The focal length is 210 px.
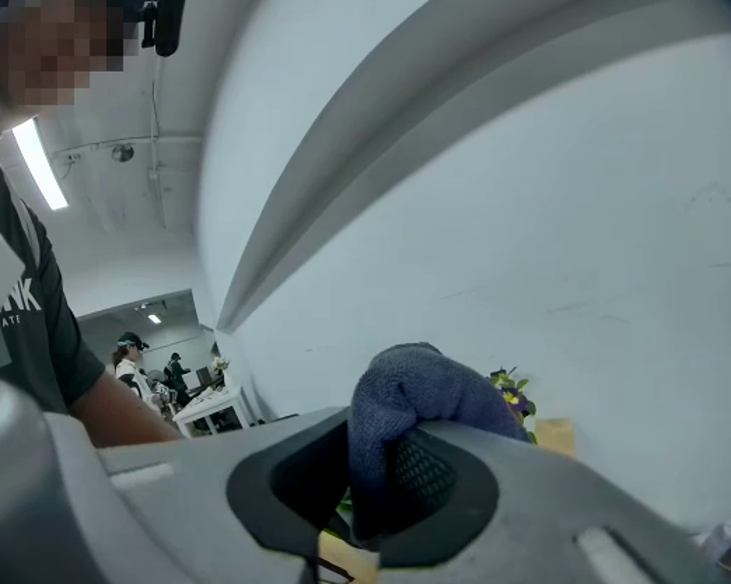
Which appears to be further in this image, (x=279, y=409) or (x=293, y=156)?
(x=279, y=409)

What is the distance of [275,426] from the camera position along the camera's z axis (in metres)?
0.073

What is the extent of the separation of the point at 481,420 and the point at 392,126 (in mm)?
569

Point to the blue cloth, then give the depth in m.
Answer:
[411,385], 0.081 m

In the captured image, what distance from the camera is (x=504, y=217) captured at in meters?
0.320

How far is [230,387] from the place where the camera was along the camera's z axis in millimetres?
1844

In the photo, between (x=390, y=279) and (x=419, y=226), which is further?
(x=390, y=279)

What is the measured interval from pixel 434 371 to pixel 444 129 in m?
0.467

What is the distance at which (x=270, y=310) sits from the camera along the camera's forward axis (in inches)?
46.90

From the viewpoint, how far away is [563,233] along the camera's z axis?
256 mm

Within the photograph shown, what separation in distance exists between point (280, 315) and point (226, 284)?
512mm

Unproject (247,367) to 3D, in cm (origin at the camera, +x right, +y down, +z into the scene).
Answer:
(-145.1, 90.7, 230.2)

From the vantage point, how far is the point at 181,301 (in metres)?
4.301

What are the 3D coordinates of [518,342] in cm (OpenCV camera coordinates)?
(28.8, 9.2, 33.5)

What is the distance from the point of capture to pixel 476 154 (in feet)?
1.067

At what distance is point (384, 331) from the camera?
580 millimetres

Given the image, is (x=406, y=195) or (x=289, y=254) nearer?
(x=406, y=195)

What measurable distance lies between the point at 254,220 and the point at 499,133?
735mm
